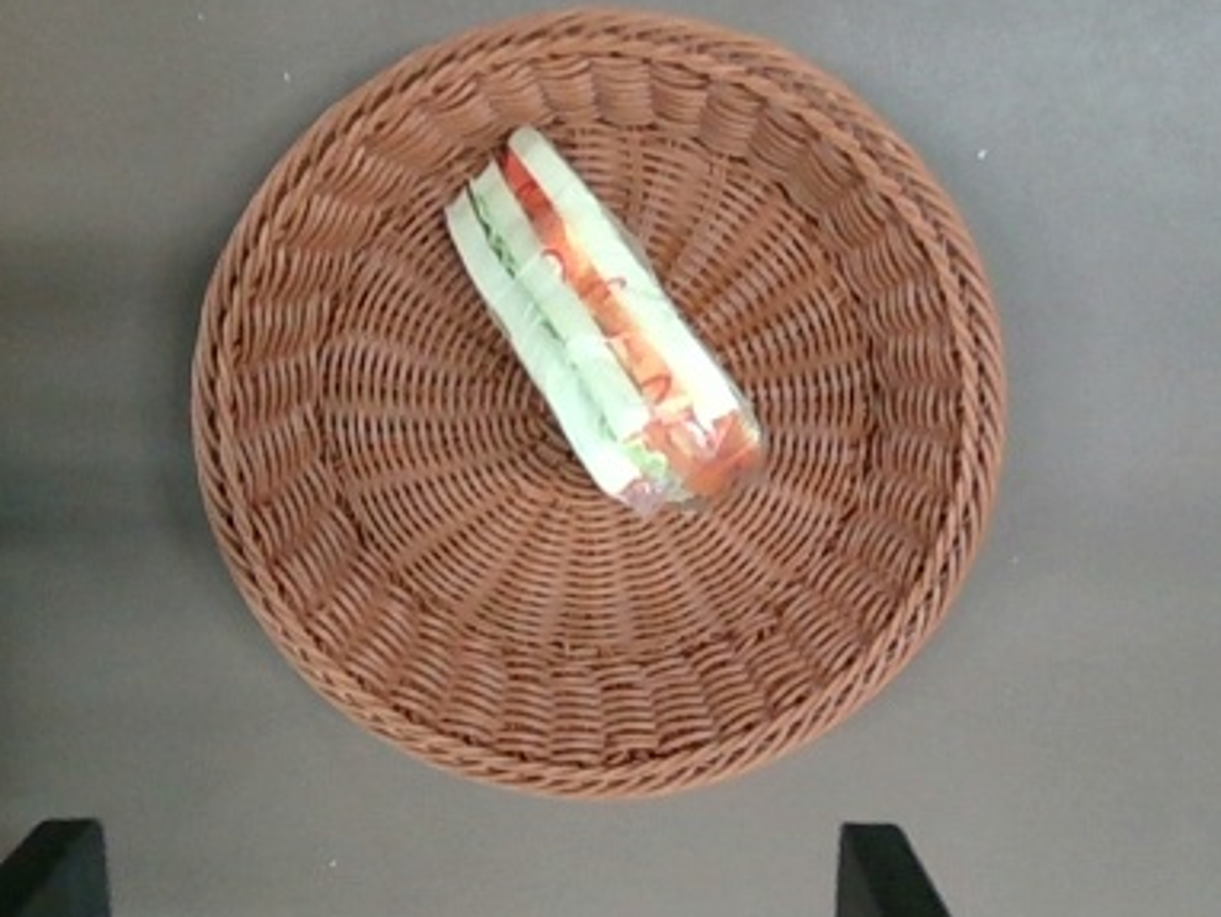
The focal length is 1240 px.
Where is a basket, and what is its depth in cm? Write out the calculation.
Position in the image: (343, 621)
Edge pixels: (193, 405), (1002, 405)
Apparent span = 1002 - 193 = 809 px
Real span ≈ 29.6 cm
Depth = focal length × real span / apparent span = 1240 × 29.6 / 809 = 45.4 cm
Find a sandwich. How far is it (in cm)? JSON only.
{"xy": [599, 321], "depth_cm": 40.3}
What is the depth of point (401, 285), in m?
0.483
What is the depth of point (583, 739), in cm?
50.3
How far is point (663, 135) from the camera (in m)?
0.468
